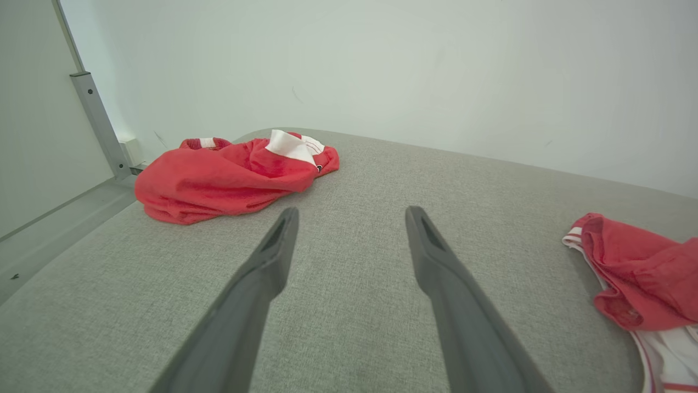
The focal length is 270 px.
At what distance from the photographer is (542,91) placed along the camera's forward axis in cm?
51.8

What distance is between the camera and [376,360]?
0.167 meters

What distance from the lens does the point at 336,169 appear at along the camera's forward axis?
1.136 ft

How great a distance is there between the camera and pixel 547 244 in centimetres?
25.1

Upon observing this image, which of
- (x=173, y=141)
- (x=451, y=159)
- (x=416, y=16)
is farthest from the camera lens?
(x=173, y=141)

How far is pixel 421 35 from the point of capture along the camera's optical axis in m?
0.524

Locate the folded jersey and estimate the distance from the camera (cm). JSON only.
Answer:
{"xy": [640, 272], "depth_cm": 17.7}

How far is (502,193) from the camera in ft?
1.064

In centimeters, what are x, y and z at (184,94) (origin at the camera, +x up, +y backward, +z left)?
(27.2, -70.1, 43.7)

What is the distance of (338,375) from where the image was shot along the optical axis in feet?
0.527

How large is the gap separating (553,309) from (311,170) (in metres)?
0.241

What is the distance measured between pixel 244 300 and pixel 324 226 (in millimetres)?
192

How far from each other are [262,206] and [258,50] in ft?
1.623

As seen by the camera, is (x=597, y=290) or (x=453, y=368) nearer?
(x=453, y=368)

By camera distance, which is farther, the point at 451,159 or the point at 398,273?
the point at 451,159

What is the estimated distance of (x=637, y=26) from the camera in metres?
0.435

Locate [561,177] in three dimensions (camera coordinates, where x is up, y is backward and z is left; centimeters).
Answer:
(2.9, -38.9, -32.0)

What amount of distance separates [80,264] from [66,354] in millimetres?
87
